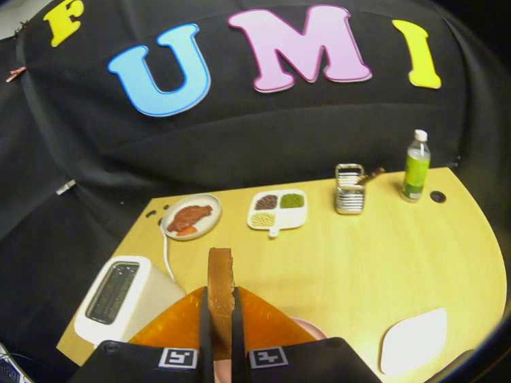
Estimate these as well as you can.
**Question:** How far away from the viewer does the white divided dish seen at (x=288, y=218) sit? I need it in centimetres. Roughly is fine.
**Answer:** 54

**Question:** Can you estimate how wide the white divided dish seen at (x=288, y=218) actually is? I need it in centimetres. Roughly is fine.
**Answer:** 16

